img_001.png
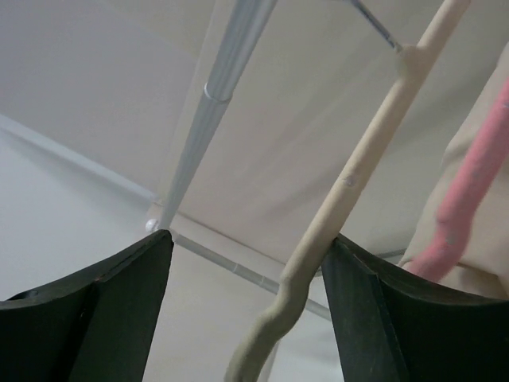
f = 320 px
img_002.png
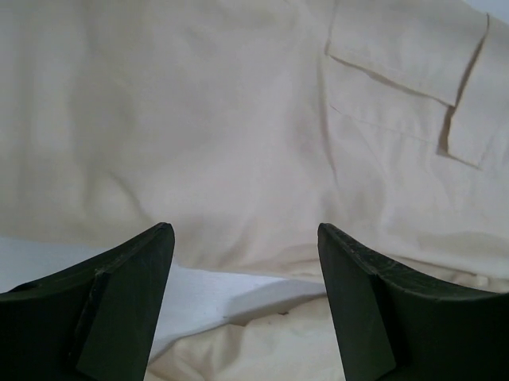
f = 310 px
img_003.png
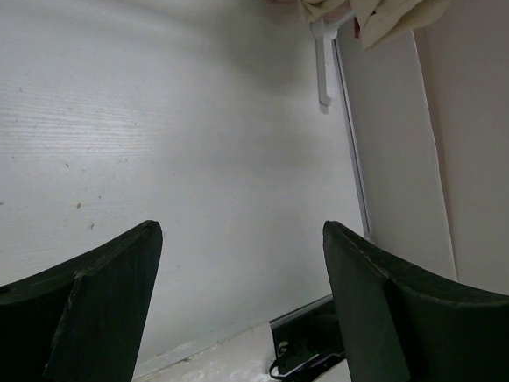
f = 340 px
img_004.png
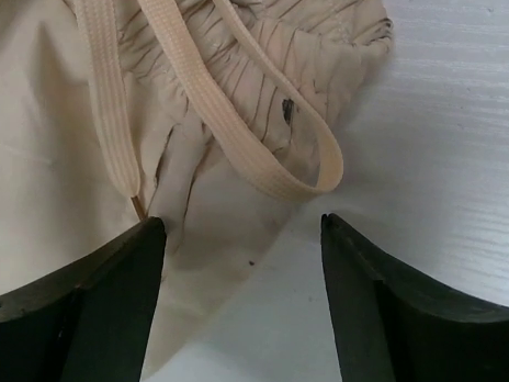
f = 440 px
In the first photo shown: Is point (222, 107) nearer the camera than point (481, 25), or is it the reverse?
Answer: Point (222, 107)
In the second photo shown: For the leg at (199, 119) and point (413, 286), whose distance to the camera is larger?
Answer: The leg at (199, 119)
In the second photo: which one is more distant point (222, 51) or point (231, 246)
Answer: Point (231, 246)
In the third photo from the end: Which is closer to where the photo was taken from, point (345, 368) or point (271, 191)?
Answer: Point (345, 368)
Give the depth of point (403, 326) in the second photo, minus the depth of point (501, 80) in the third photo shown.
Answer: -60.3 centimetres
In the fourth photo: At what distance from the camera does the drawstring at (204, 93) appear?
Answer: About 13.6 centimetres
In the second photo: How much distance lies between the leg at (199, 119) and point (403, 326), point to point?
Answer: About 17.6 centimetres
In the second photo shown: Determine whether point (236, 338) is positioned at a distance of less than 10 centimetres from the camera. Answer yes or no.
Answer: No
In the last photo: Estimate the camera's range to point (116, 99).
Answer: About 14.6 centimetres
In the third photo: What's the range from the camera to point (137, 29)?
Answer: About 46.0 centimetres
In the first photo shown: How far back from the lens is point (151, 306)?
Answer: About 12.0 centimetres
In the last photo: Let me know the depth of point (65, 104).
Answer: About 15.8 centimetres
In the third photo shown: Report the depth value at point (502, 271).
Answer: About 67.4 centimetres
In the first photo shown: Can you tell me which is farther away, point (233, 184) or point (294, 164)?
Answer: Point (233, 184)
